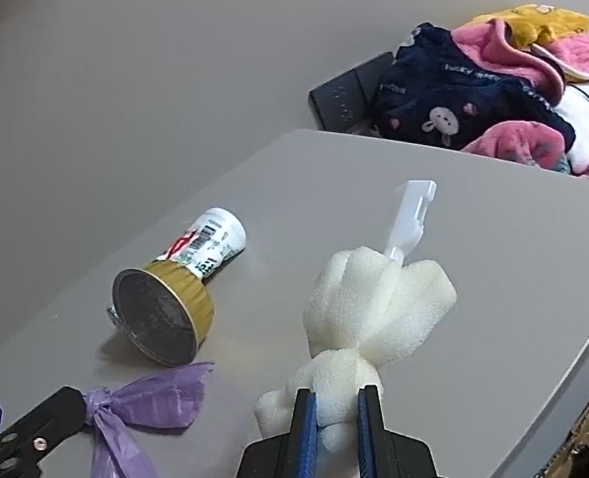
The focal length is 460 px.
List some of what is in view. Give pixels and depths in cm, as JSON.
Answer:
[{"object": "white foam wad", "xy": [376, 310], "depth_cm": 14.1}]

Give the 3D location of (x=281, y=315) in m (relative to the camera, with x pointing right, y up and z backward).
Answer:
(-0.010, -0.055, -0.332)

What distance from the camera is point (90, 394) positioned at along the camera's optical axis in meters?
0.31

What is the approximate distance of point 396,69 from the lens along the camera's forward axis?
2.117 ft

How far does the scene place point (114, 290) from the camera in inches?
12.52

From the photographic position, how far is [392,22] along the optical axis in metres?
0.70

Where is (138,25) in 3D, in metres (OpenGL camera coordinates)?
(-0.190, 0.259, -0.491)

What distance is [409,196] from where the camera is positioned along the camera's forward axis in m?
0.18

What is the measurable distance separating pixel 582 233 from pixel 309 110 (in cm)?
46.3

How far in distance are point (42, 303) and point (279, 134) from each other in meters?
0.39

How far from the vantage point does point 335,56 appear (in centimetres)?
66.0

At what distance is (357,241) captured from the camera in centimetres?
37.0

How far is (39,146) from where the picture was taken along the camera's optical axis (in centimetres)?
46.8

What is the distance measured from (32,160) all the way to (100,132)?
0.09m

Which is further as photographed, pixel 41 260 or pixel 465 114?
pixel 465 114

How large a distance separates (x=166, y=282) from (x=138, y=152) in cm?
30.2

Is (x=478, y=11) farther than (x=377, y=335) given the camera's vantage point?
Yes

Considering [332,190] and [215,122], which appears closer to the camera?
[332,190]
